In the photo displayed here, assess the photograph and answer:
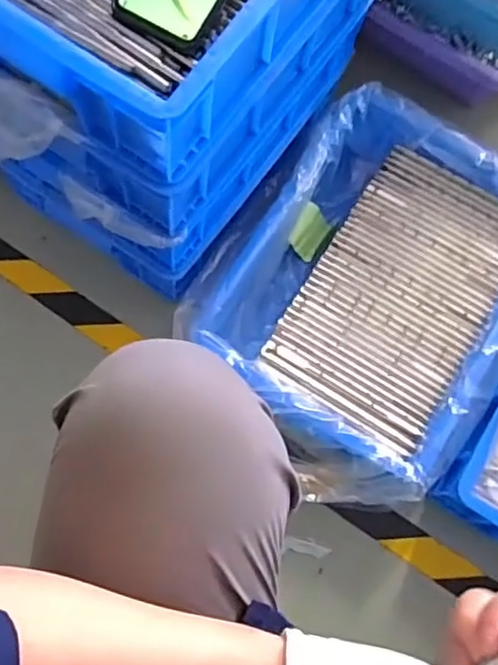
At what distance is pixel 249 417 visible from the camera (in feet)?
1.21

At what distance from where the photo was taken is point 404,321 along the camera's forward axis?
763mm

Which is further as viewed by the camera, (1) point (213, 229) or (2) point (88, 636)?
(1) point (213, 229)

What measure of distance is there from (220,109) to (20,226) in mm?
433

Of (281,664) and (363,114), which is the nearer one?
(281,664)

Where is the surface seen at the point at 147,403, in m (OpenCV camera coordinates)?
(-0.060, 0.041, 0.341)

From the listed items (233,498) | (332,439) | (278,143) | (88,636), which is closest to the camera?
(88,636)

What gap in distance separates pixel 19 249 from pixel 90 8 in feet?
1.38

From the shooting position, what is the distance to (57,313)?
0.79 m

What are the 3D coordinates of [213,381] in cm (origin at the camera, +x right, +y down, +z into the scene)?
(-2.2, 3.0, 36.2)

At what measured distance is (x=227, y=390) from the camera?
1.195 ft

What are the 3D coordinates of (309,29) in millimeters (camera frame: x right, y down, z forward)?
(54, -287, 592)

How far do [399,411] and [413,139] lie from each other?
343 millimetres

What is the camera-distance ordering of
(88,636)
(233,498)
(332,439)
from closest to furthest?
1. (88,636)
2. (233,498)
3. (332,439)

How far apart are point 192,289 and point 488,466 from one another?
39.7 cm

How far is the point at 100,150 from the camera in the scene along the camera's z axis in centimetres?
51.7

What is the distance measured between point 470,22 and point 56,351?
0.69m

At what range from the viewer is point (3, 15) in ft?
1.43

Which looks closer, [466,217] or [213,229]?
[213,229]

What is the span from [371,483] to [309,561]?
0.13 meters

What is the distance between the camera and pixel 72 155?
0.58 metres

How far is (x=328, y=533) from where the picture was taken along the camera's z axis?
0.74 m

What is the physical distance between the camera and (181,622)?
0.982 feet
